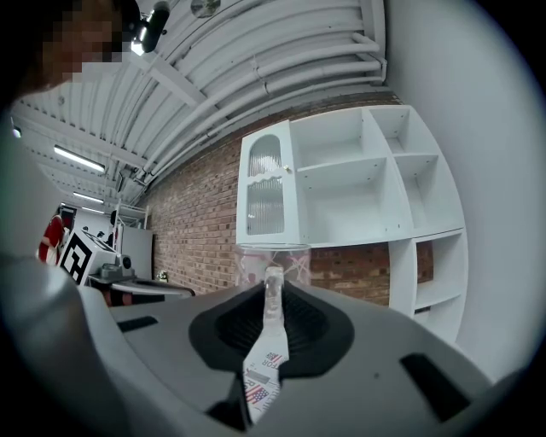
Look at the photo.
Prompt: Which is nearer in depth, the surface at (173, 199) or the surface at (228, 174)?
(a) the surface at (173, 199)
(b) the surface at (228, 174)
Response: b

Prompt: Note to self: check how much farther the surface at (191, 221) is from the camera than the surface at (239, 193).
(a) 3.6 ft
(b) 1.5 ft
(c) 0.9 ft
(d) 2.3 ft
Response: d

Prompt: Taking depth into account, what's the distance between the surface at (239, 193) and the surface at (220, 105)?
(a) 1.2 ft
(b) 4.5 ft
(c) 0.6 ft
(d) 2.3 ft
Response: b

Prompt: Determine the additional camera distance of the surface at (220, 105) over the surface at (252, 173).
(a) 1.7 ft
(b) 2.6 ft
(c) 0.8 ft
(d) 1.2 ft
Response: a

